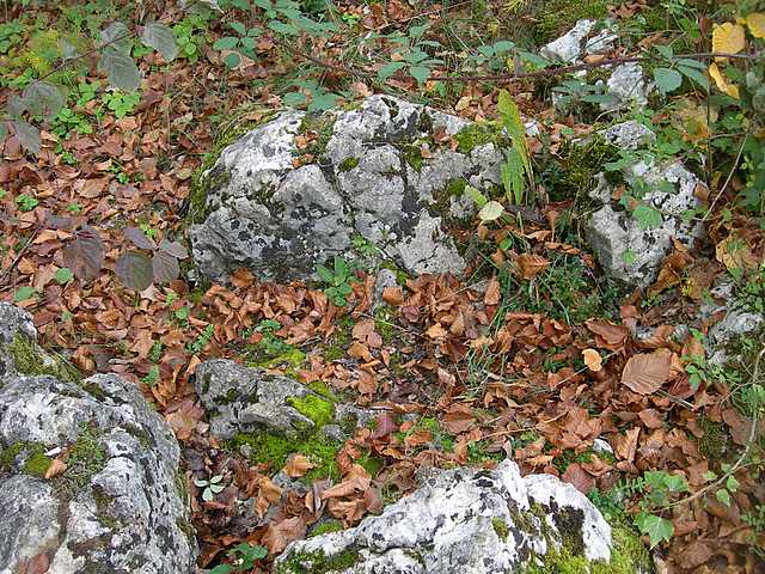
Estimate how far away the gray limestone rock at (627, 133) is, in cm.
403.1
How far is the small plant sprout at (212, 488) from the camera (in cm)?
354.1
